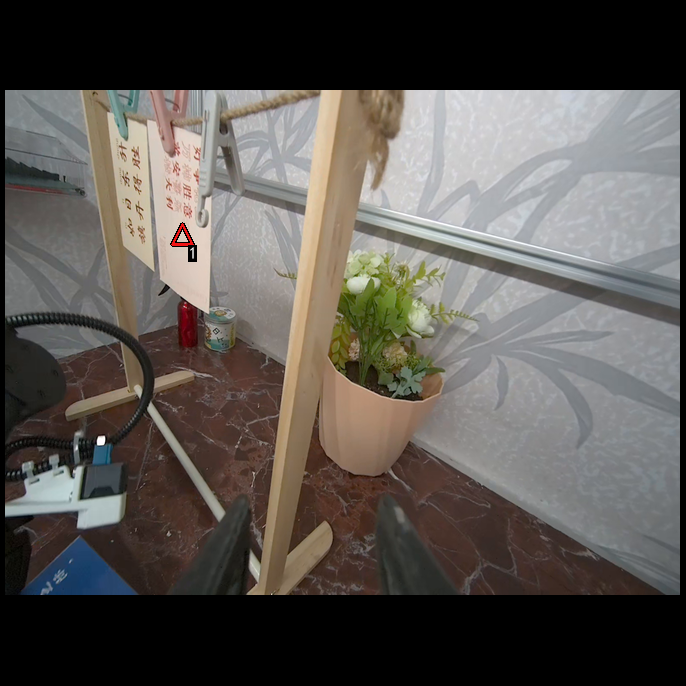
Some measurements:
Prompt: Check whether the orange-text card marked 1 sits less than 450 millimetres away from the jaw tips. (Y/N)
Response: Y

